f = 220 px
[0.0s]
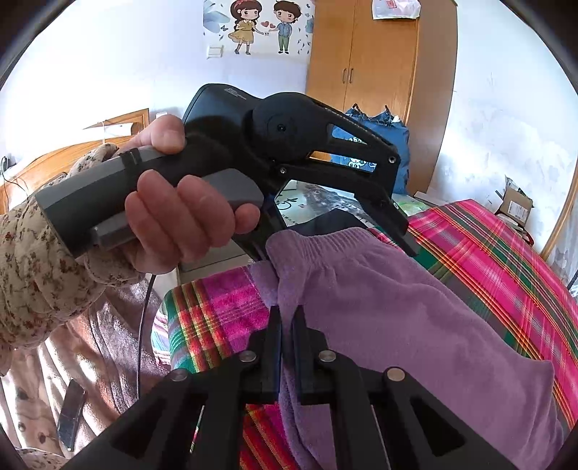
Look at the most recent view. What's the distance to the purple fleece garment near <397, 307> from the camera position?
Estimated at 6.1 inches.

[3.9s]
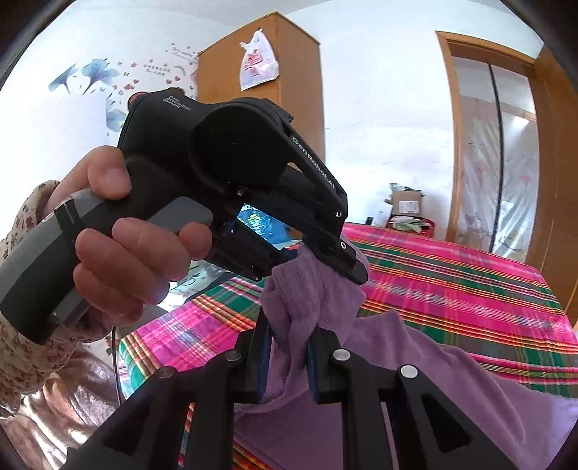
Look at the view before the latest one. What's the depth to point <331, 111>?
Somewhere near 4.4 inches.

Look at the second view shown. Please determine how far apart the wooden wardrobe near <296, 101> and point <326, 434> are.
About 61.1 inches, straight-line.

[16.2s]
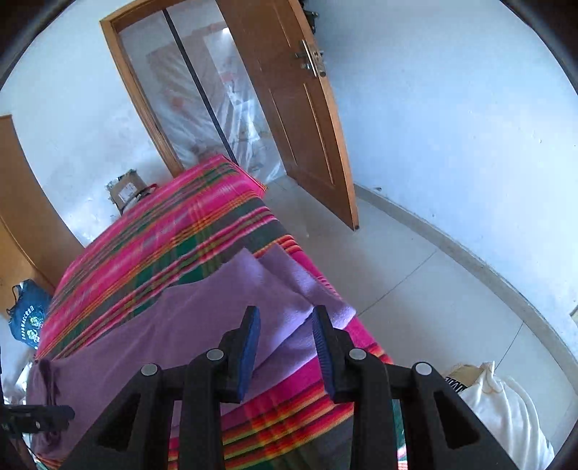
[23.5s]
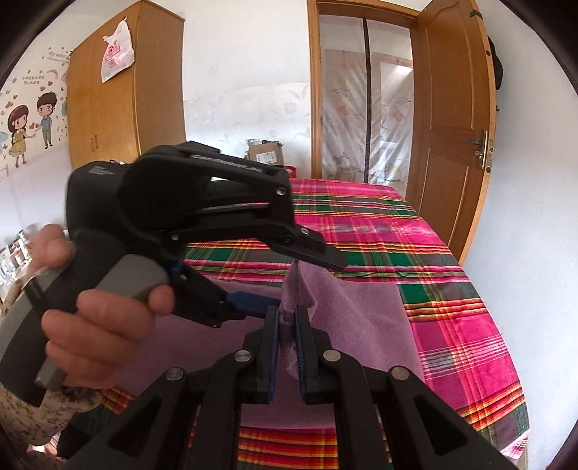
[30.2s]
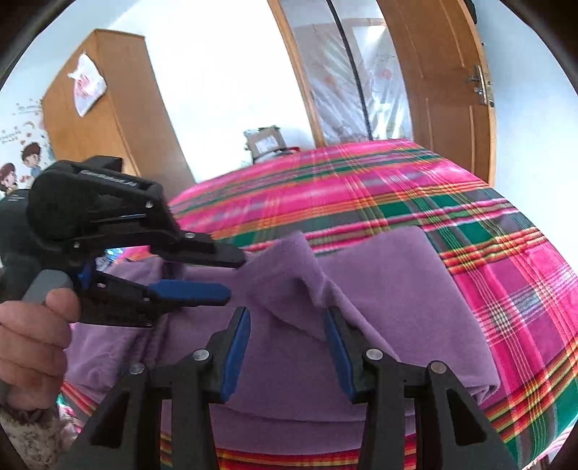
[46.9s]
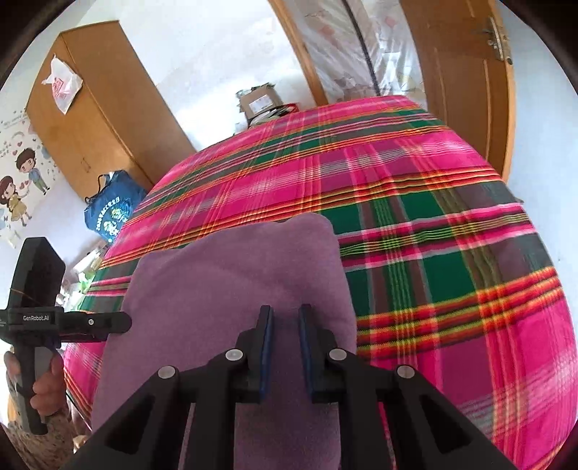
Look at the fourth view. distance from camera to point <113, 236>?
Close to 3.4 inches.

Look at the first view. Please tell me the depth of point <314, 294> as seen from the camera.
Roughly 6.5 inches from the viewpoint.

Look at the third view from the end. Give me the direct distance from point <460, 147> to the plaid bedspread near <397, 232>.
Around 36.6 inches, point to point.

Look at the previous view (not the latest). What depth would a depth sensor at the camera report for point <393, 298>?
It's roughly 4.9 inches from the lens.

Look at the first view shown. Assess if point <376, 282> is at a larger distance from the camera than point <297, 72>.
No

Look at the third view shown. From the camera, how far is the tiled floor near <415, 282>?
That's 34.2 inches.

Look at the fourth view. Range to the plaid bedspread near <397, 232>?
15.0 inches or so.

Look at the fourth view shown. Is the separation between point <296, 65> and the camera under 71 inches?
Yes

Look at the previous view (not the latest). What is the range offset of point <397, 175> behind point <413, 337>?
It's 8.8 inches deeper.

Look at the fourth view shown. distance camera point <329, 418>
I'd estimate 5.1 inches.

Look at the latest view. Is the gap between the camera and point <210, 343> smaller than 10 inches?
Yes

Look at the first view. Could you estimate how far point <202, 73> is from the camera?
Looks like 37.0 inches.

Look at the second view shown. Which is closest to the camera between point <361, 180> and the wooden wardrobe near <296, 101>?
The wooden wardrobe near <296, 101> is closer.

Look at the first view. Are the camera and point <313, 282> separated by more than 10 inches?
No

